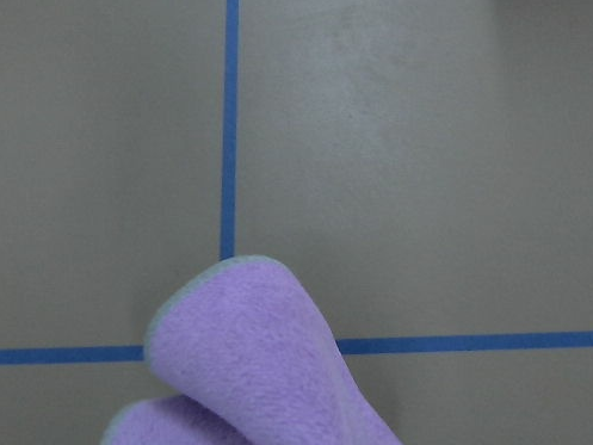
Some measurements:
Q1. How far into the scene is the surface at (366, 159), counting from the camera? Reply in plain English.
A1. From the lens, the surface at (366, 159) is about 15.6 inches away.

Q2. What's the range from the camera to the surface at (576, 303)? Reply in plain English.
A2. The image puts the surface at (576, 303) at a depth of 14.5 inches.

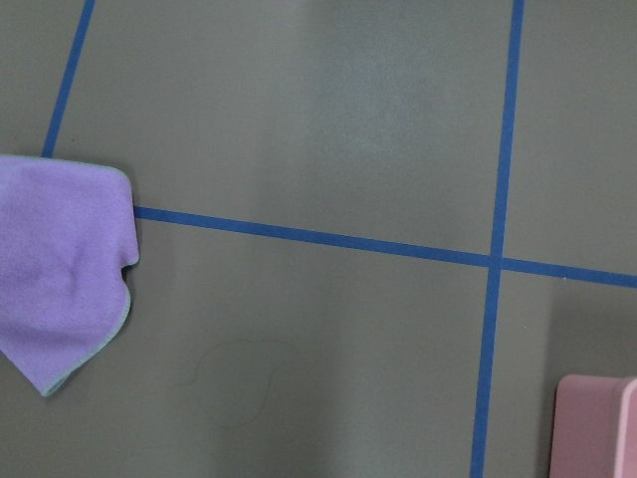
Q3. How far into the scene is the surface at (475, 200), counting from the camera? Reply in plain English.
A3. From the lens, the surface at (475, 200) is about 15.3 inches away.

Q4. What's the range from the camera to the surface at (505, 112)? Reply in plain English.
A4. The image puts the surface at (505, 112) at a depth of 15.8 inches.

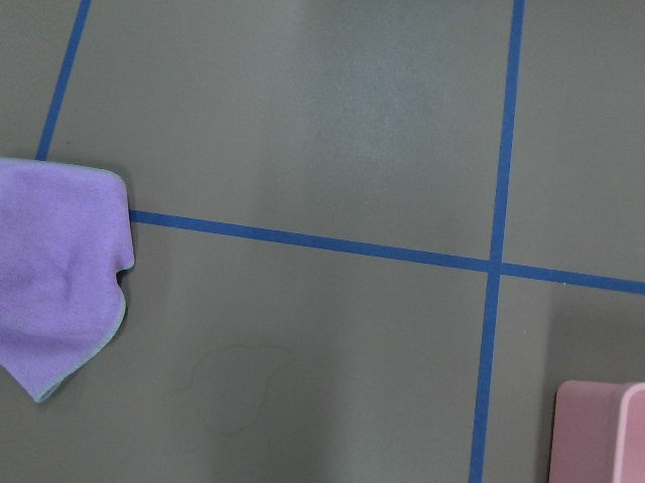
Q5. How far into the scene is the surface at (382, 98), counting from the camera? Reply in plain English.
A5. From the lens, the surface at (382, 98) is about 16.1 inches away.

Q6. What's the range from the camera to the surface at (316, 191)? Reply in plain English.
A6. The image puts the surface at (316, 191) at a depth of 15.6 inches.

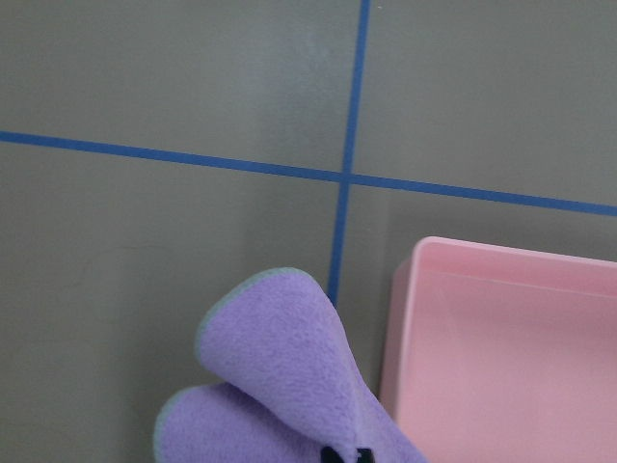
Q7. How far into the scene is the surface at (114, 91), counting from the camera? Reply in plain English.
A7. From the lens, the surface at (114, 91) is about 17.4 inches away.

Q8. What's the range from the camera to the surface at (70, 292)? Reply in plain English.
A8. The image puts the surface at (70, 292) at a depth of 15.9 inches.

